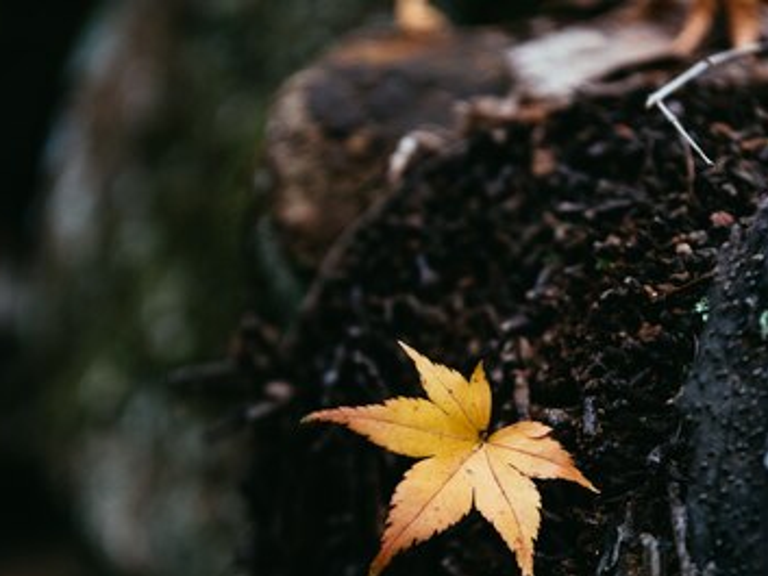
The fallen twig @ [725, 59] sits 26 cm from the camera.
From the look of it, the maple leaf @ [457, 461] is 22 cm from the camera.
From where the picture was taken, point [558, 203] is about 26 cm away.
From where the picture was taken, point [436, 70] is about 32 cm away.
